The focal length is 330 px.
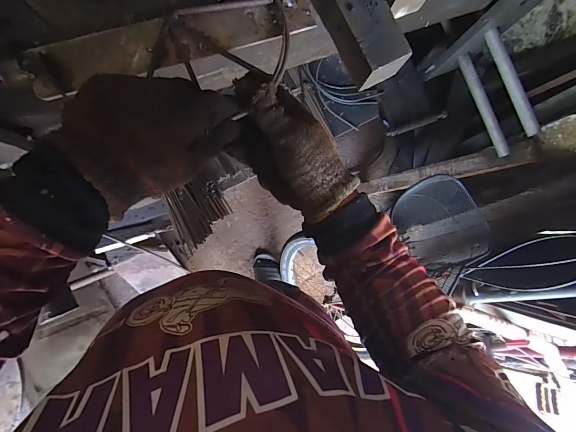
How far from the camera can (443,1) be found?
0.500m

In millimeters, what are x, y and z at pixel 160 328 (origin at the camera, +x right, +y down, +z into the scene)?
(-104, 93, 290)

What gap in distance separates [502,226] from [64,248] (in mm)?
944

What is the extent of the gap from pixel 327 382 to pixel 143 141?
0.698 feet

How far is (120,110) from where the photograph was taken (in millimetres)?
243

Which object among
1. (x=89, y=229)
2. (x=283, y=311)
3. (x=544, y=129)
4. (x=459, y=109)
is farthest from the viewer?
(x=459, y=109)

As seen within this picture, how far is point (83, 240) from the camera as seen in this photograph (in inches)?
10.50

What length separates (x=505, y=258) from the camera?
2.138 feet

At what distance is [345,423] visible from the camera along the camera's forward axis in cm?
19.2

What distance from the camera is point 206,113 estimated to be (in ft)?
0.899

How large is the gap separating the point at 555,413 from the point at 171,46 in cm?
133.8

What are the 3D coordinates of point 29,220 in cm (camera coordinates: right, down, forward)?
(-16.6, 0.3, 23.5)

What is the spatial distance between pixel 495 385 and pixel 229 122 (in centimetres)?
31.3

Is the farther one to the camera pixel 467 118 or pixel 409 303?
pixel 467 118

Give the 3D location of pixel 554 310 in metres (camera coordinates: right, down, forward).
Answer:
(0.546, 0.193, 0.634)

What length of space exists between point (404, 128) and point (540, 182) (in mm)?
375

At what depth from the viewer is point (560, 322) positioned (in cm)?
61.8

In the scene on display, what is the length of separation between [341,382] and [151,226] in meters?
0.910

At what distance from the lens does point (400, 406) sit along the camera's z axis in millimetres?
213

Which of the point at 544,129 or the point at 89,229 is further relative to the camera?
the point at 544,129

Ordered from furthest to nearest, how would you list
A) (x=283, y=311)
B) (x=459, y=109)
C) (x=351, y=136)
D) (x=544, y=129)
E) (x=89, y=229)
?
(x=351, y=136) > (x=459, y=109) > (x=544, y=129) > (x=283, y=311) > (x=89, y=229)

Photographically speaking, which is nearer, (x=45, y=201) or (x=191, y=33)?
(x=45, y=201)

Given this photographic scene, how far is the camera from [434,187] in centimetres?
79.9
